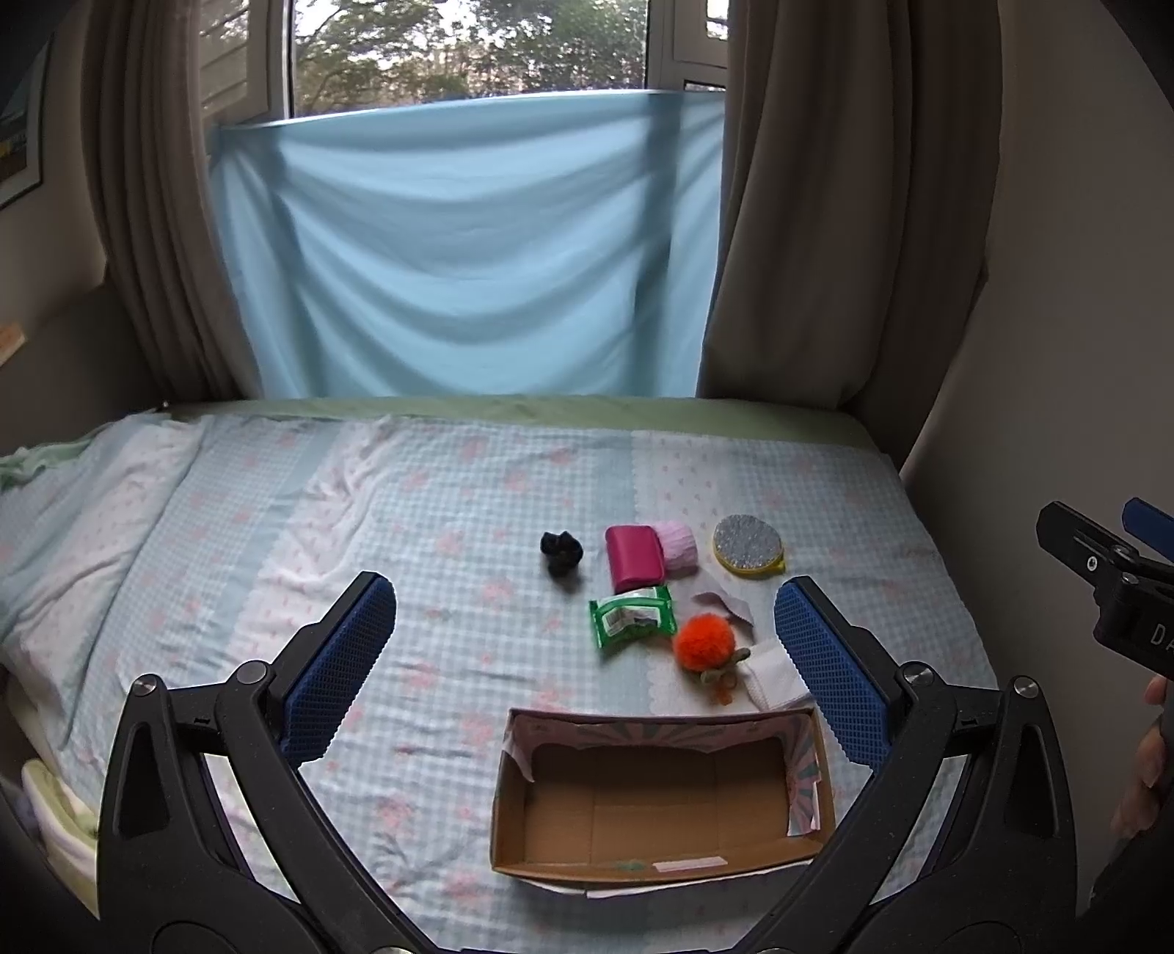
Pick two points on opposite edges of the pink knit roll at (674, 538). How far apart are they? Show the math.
True size: about 7.7 cm
Edge pixels: (668, 521), (686, 571)
Size in pixels = sqrt((686 - 668)^2 + (571 - 521)^2) = 53 px
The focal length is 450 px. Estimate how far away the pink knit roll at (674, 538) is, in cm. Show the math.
Depth = focal length * true size / size in pixels = 450 * 7.7 / 53 = 65.4 cm
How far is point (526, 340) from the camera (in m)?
1.087
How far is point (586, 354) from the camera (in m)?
1.117
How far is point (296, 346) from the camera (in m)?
1.074
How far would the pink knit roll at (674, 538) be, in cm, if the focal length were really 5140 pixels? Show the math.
Depth = focal length * true size / size in pixels = 5140 * 7.7 / 53 = 746.8 cm
